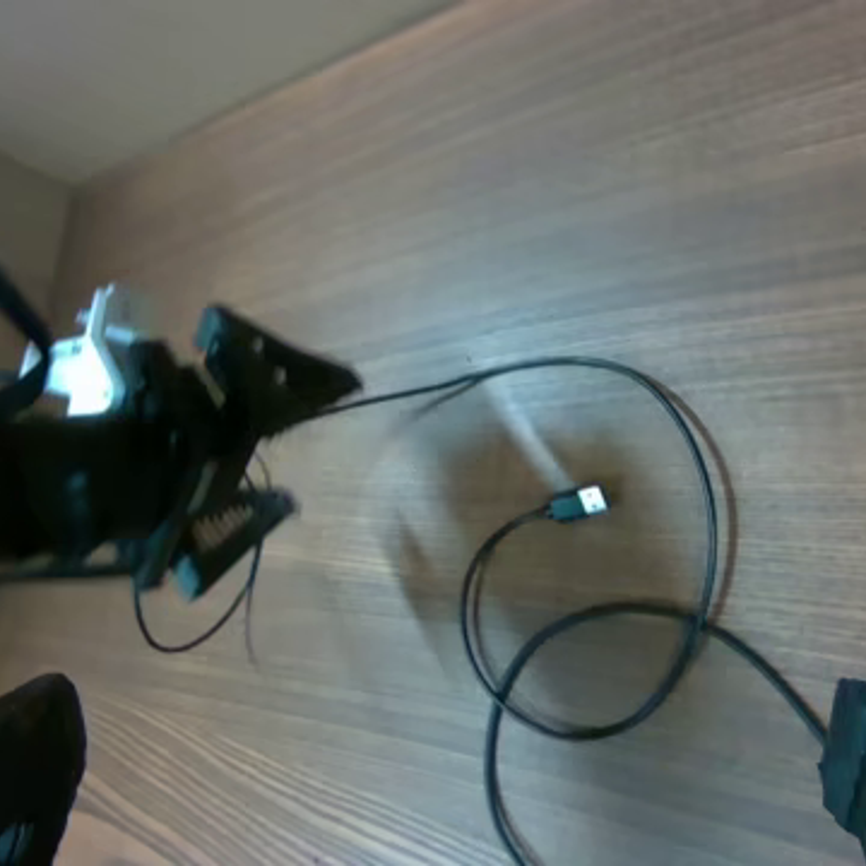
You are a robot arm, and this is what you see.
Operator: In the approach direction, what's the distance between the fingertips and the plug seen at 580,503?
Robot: 10.3 inches
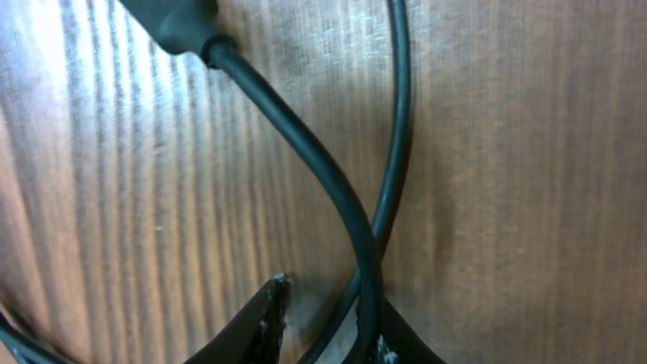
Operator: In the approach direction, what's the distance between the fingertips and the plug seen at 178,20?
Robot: 0.5 inches
